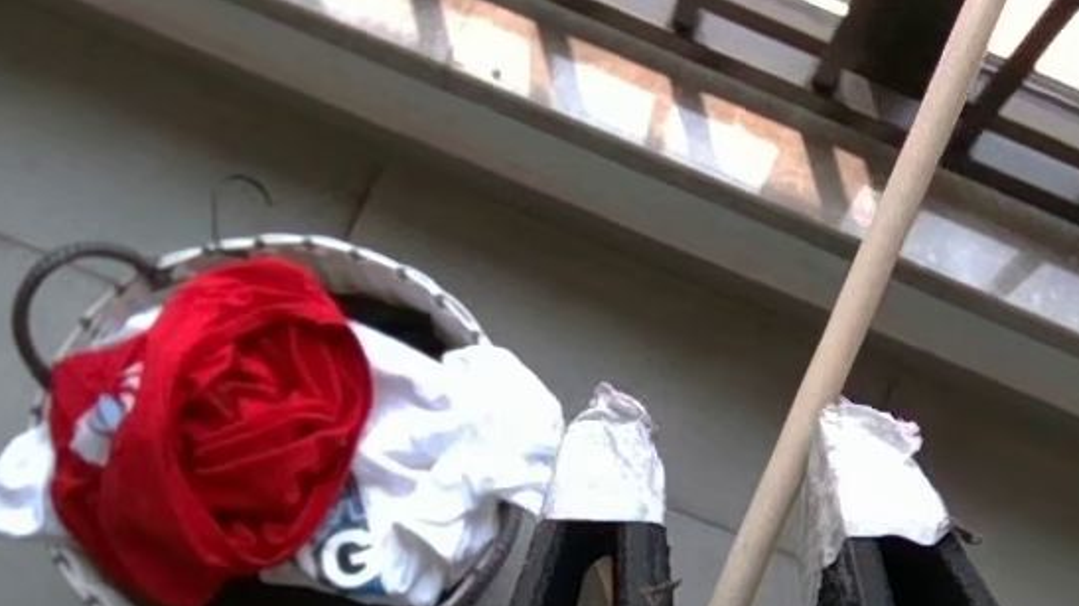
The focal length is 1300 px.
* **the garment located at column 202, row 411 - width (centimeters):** 25
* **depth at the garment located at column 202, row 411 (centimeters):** 90
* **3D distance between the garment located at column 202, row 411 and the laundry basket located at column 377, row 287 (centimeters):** 20
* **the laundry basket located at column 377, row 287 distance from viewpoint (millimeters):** 1037
